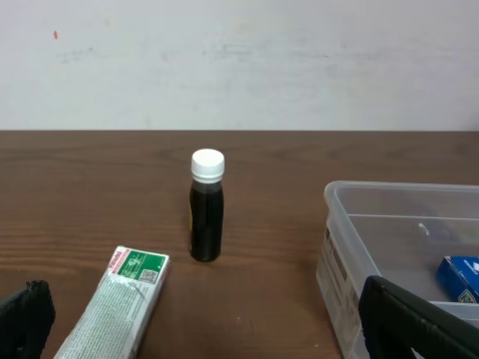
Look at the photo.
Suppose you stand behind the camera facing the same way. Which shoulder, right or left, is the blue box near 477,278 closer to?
right
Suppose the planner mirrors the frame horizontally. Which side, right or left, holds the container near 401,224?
left
